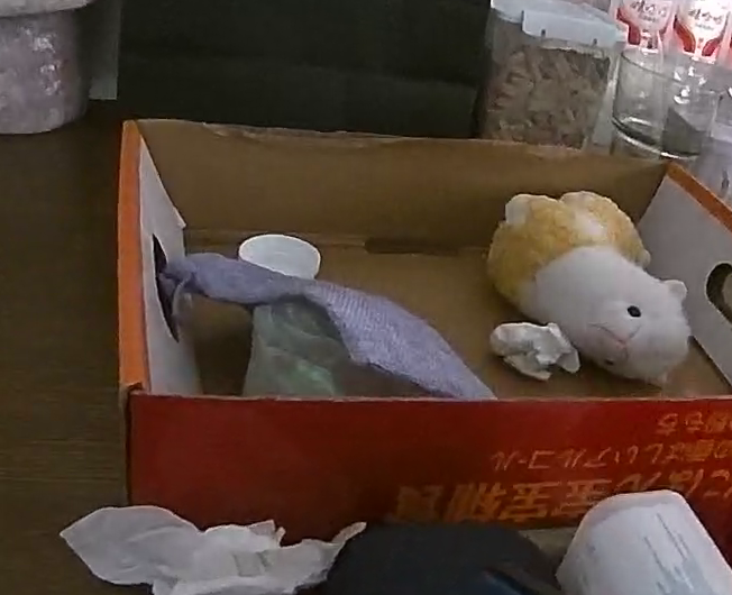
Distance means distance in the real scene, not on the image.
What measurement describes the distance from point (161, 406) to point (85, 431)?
0.105m

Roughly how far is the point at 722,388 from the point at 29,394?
13.68 inches

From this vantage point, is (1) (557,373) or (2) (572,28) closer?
(1) (557,373)

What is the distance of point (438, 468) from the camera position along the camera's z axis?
10.60 inches

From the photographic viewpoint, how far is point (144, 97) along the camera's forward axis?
56.8cm

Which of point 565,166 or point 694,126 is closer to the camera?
point 565,166

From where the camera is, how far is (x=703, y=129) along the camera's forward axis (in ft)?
2.090

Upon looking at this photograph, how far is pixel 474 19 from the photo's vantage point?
1.872 feet

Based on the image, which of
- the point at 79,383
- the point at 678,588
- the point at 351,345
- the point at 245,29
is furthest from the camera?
the point at 245,29

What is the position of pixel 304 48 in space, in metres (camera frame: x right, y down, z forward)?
(-0.038, -0.174, 0.569)

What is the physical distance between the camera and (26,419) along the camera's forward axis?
31.8 centimetres

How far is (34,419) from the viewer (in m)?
0.319

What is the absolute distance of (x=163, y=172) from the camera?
0.433m

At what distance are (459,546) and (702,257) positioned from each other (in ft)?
0.972

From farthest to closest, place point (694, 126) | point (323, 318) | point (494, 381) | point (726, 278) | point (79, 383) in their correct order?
point (694, 126)
point (726, 278)
point (494, 381)
point (79, 383)
point (323, 318)

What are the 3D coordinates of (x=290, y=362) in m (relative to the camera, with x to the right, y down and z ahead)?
(-0.027, 0.023, 0.300)

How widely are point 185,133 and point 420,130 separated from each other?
9.05 inches

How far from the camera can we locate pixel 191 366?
1.130ft

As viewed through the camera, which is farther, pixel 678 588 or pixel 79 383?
pixel 79 383

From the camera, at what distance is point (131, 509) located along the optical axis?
244mm

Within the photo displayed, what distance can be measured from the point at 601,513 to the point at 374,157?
269mm

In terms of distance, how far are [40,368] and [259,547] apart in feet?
0.556

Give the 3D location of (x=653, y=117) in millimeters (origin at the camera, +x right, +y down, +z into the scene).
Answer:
(243, -150, 660)
